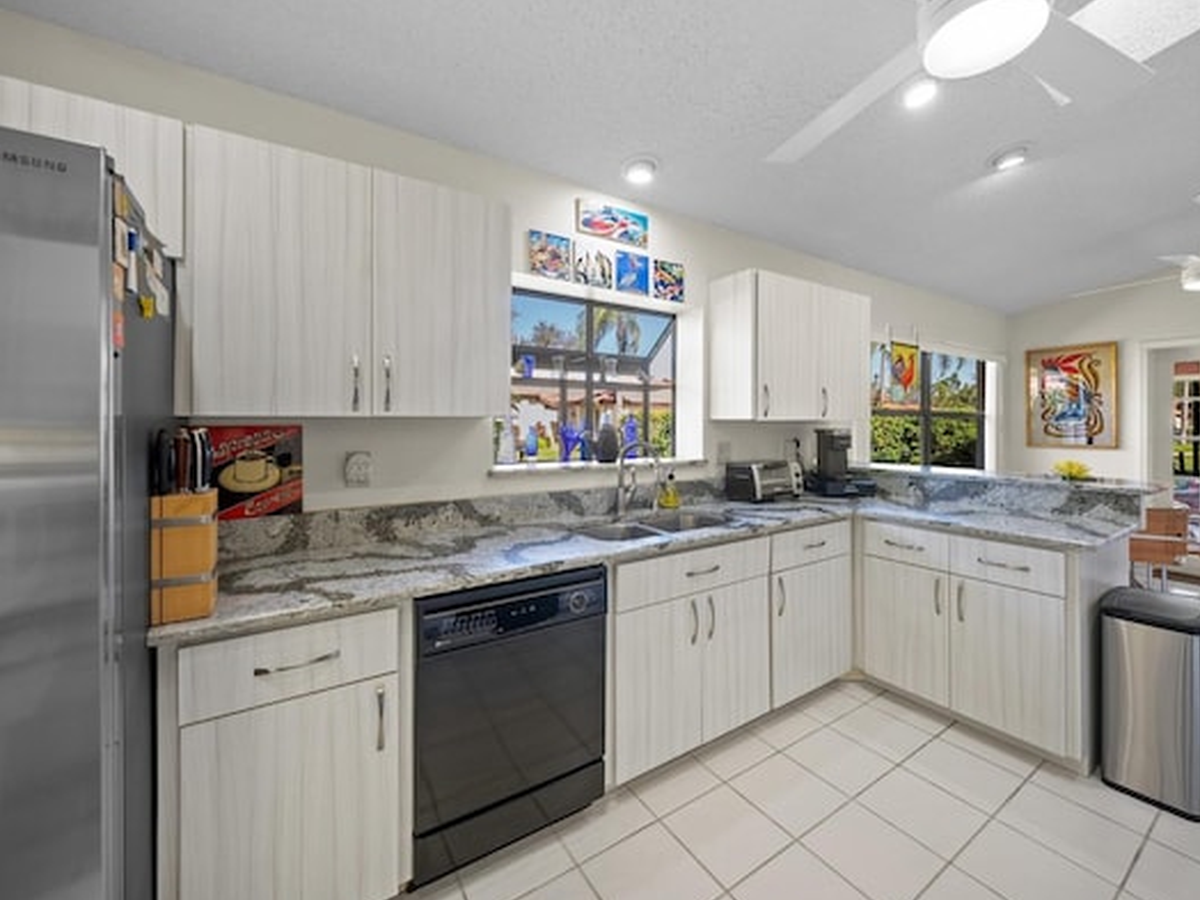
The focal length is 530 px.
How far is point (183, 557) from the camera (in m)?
1.225
